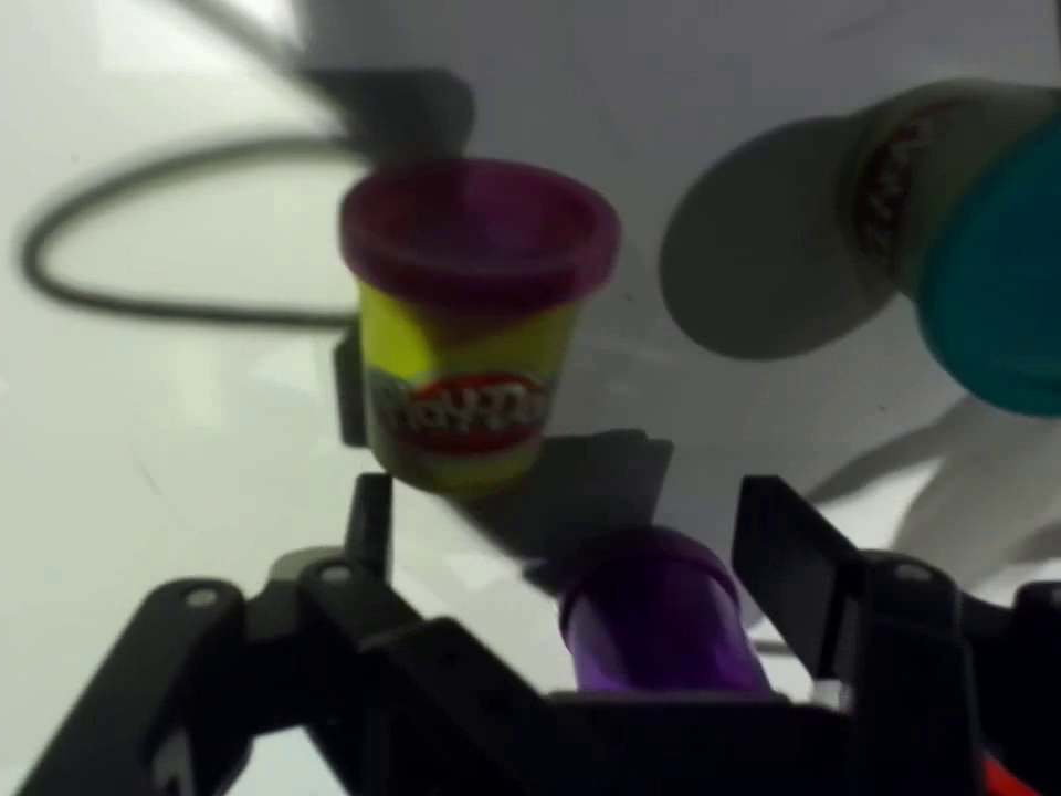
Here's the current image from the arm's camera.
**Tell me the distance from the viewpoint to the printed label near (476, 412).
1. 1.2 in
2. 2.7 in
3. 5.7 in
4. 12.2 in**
3

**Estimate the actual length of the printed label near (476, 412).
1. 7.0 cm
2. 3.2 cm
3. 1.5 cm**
2

